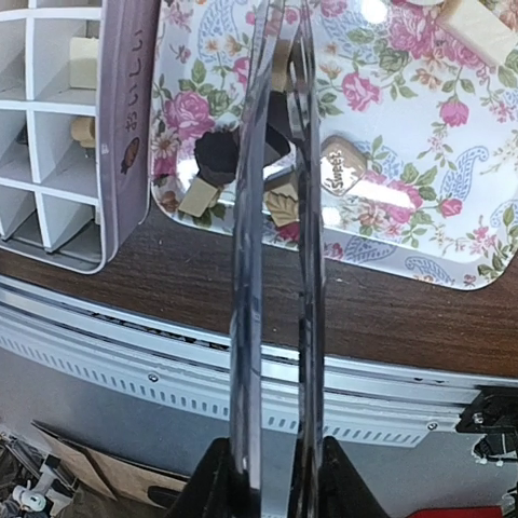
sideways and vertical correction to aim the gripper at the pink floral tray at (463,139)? 99 mm to the right, 76 mm up
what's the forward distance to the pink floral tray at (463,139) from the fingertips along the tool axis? 113 mm
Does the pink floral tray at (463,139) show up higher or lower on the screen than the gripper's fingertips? higher
